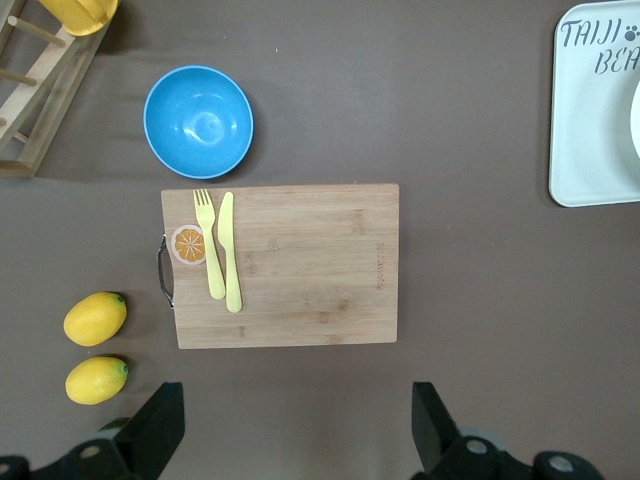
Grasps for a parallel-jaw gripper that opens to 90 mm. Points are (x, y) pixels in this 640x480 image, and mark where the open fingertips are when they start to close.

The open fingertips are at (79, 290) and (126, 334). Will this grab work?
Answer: Yes

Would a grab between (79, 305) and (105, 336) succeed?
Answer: No

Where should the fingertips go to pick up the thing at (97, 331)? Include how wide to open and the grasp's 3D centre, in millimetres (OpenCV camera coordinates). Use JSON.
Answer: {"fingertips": [[80, 292], [120, 338]], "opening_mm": 85, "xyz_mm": [-318, 103, 549]}

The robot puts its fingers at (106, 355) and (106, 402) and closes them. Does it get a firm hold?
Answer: Yes

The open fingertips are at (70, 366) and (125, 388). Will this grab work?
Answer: Yes

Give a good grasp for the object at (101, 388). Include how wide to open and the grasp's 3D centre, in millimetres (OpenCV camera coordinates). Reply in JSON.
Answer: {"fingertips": [[74, 357], [122, 397]], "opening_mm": 89, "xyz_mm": [-329, 196, 564]}

